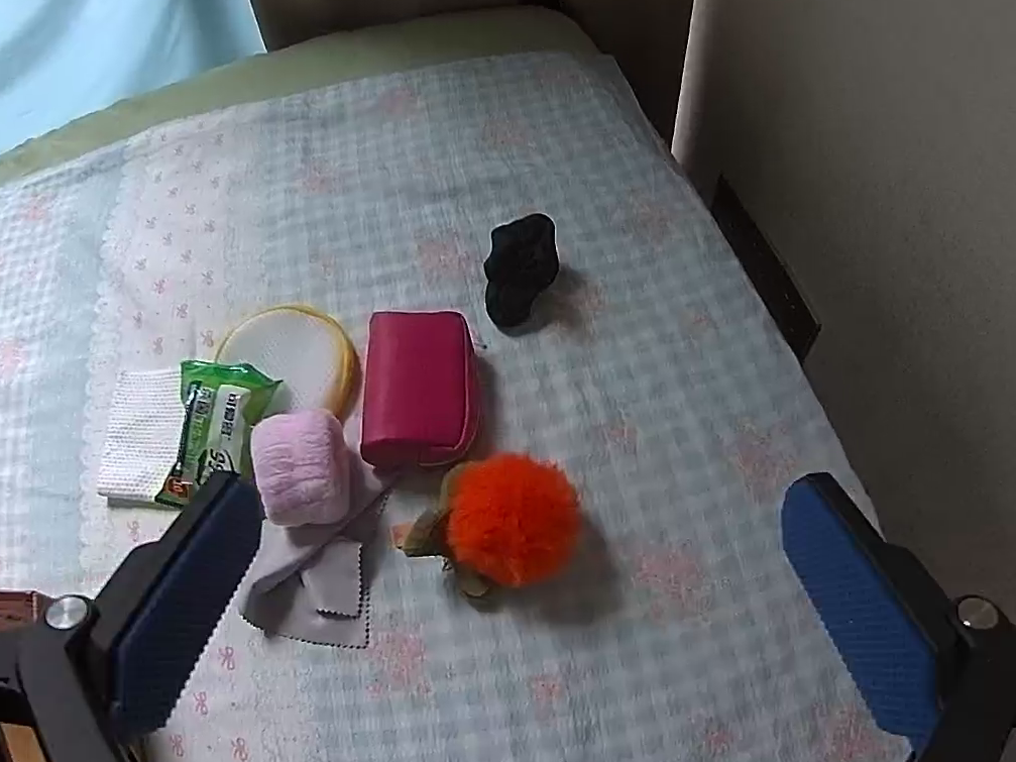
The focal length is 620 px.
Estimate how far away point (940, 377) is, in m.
0.45
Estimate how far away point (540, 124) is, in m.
0.56
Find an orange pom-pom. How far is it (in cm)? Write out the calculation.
Position in the image: (512, 521)
Edge pixels: (445, 519), (583, 523)
Size in pixels = sqrt((583 - 445)^2 + (523 - 519)^2) = 138 px
True size ≈ 7.4 cm
Distance = focal length * true size / size in pixels = 620 * 7.4 / 138 = 33.2 cm
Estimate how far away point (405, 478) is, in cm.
38.3
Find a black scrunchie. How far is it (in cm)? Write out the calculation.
Position in the image: (523, 270)
Edge pixels: (520, 217), (524, 324)
Size in pixels = sqrt((524 - 520)^2 + (324 - 217)^2) = 107 px
True size ≈ 7.6 cm
Distance = focal length * true size / size in pixels = 620 * 7.6 / 107 = 44.0 cm
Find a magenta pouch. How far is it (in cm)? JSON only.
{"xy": [422, 388], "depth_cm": 37.6}
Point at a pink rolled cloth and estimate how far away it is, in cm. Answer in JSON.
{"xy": [300, 466], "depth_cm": 33.6}
